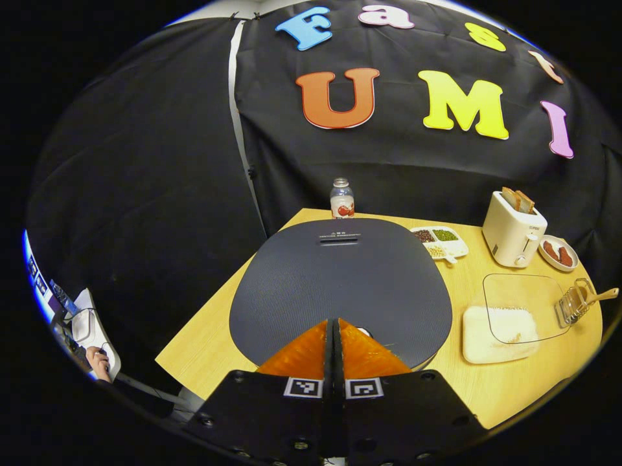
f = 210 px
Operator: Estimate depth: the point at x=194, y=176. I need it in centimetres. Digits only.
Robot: 66.2
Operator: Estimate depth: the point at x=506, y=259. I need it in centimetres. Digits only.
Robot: 33.4
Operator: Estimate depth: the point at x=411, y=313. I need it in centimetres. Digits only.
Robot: 15.5
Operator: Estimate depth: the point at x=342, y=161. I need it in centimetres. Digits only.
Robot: 69.3
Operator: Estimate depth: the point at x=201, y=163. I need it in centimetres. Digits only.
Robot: 66.4
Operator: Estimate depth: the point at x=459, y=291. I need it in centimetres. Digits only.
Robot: 33.4
